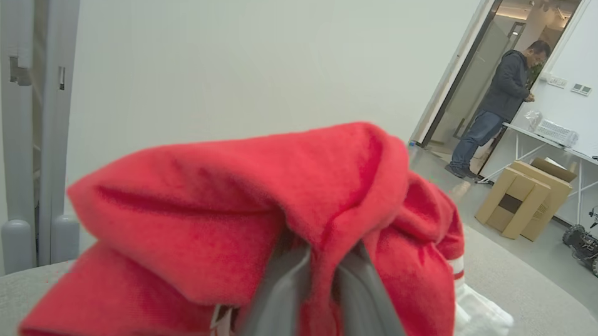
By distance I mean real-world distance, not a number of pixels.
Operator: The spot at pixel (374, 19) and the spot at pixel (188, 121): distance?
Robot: It comes to 50.1 centimeters.
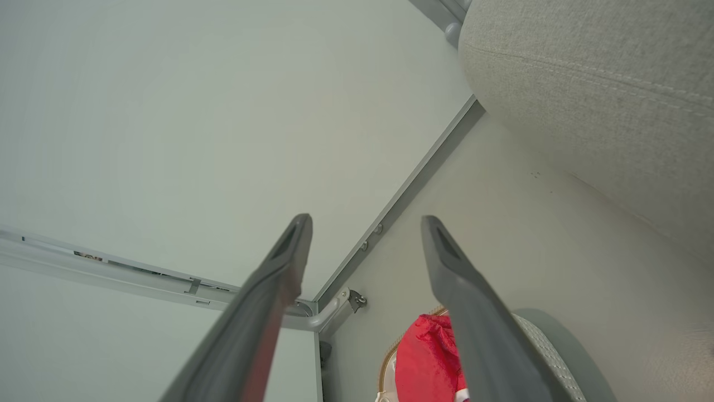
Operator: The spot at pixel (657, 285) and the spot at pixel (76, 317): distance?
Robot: It comes to 107.7 centimeters.
